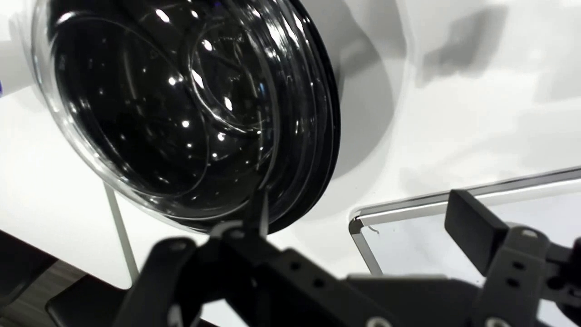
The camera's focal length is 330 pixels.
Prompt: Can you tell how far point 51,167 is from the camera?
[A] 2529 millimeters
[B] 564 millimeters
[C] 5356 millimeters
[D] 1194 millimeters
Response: B

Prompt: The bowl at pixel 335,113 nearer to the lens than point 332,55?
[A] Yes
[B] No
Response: A

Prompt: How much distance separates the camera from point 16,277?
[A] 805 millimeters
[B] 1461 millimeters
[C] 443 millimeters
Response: A

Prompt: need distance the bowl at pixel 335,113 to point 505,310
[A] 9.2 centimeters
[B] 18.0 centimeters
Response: B

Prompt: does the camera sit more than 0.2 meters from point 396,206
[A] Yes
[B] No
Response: A

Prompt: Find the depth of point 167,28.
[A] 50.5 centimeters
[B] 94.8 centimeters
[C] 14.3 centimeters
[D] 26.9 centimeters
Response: D

